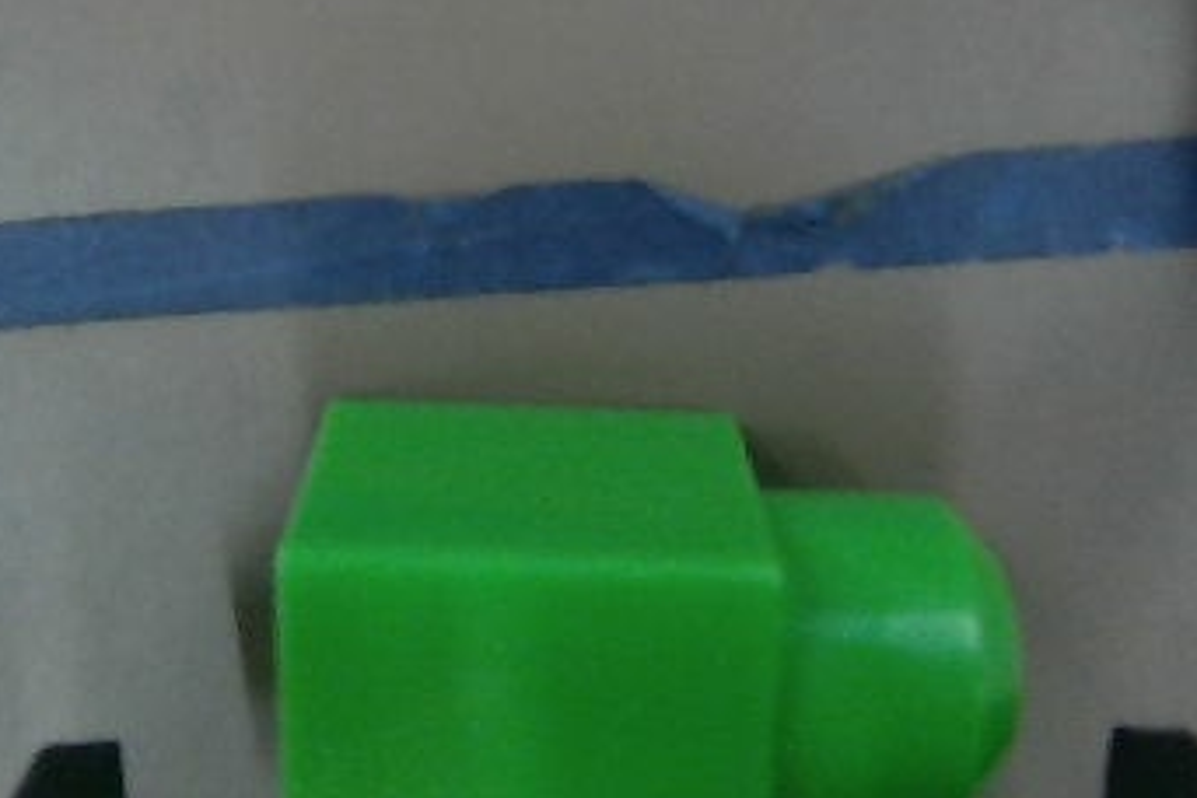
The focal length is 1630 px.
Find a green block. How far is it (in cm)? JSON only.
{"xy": [586, 729], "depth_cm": 12.1}
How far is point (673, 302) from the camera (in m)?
0.147
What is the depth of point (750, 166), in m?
0.144
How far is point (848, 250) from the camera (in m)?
0.145
